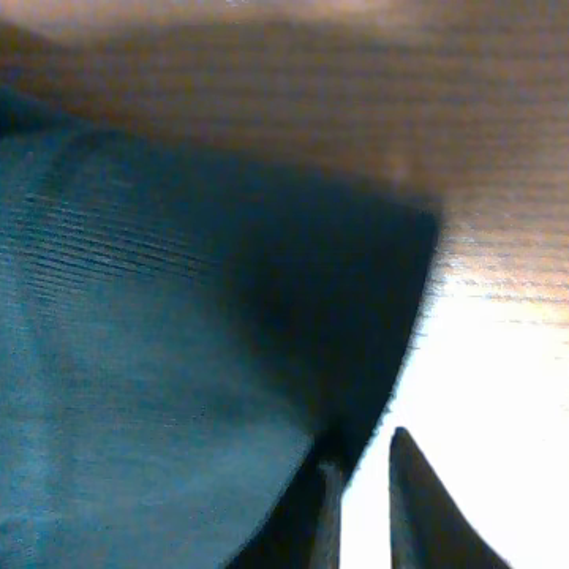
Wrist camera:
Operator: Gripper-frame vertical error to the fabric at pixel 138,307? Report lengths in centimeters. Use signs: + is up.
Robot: +0.6
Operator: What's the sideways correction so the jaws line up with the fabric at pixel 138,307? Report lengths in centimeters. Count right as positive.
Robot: -6.2
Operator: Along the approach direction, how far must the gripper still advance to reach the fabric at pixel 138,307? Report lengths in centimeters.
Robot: 5.4
